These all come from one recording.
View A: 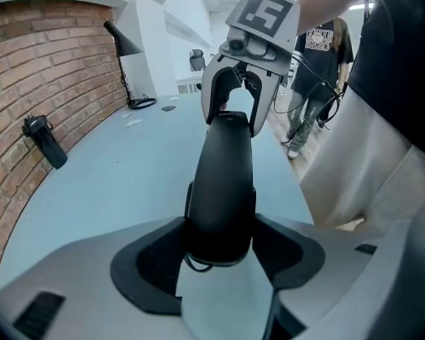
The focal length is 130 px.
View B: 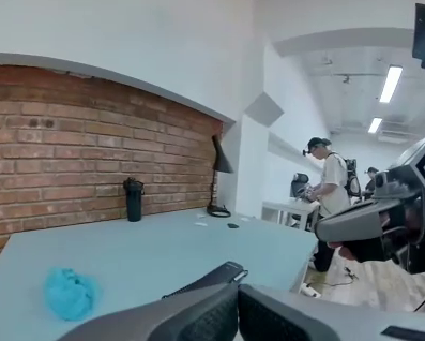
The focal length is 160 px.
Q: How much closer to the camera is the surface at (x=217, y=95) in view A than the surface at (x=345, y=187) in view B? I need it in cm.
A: 111.7 cm
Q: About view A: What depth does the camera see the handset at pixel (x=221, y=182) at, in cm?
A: around 11.1 cm
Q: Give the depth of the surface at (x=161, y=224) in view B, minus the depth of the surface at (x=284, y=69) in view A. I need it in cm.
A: 60.5 cm
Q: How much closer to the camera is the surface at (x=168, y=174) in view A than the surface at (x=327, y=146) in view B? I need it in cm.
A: 119.6 cm
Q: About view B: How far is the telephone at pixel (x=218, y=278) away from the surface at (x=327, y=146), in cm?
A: around 172.2 cm
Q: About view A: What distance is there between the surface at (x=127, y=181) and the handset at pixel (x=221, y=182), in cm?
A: around 22.9 cm
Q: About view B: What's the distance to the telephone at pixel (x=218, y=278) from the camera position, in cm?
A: around 27.6 cm
